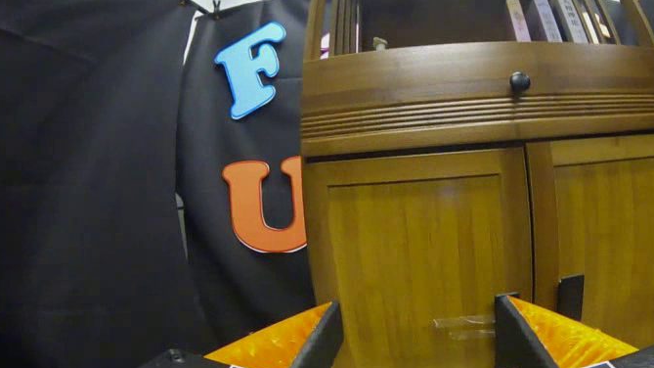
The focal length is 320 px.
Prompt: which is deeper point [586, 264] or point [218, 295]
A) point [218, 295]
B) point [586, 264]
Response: A) point [218, 295]

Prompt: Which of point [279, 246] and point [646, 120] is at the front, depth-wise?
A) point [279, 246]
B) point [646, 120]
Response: B) point [646, 120]

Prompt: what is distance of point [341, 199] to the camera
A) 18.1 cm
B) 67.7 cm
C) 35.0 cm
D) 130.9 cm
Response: C) 35.0 cm

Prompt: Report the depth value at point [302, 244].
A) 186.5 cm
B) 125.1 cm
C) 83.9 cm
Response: C) 83.9 cm

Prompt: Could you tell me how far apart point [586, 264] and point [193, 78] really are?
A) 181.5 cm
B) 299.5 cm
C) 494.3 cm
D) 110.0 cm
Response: D) 110.0 cm

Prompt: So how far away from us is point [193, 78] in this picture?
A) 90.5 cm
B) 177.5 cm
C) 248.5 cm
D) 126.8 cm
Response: A) 90.5 cm

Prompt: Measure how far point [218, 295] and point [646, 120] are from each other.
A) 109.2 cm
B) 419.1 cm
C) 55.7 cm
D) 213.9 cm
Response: A) 109.2 cm

